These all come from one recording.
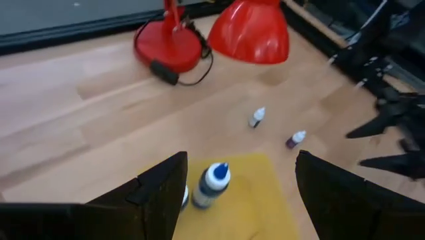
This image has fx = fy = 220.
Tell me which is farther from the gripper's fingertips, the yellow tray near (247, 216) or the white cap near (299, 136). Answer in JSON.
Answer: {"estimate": "white cap"}
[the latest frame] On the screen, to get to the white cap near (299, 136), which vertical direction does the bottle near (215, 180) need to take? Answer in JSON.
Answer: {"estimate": "up"}
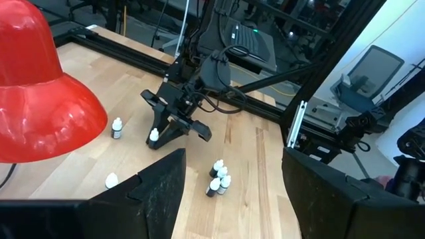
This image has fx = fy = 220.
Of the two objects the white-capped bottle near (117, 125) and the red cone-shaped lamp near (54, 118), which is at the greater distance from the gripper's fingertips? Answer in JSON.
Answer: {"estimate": "white-capped bottle"}
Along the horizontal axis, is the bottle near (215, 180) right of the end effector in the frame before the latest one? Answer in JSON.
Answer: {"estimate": false}
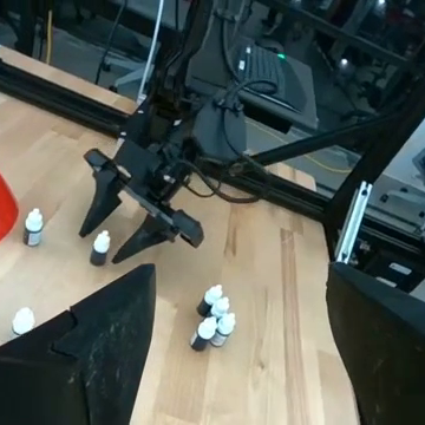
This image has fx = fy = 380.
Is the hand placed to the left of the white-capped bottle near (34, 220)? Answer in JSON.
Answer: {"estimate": false}
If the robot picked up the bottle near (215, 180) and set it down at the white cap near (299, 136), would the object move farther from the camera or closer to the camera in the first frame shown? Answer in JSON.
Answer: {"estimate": "farther"}
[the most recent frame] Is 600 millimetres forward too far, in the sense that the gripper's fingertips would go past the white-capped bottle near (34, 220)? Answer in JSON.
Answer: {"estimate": true}
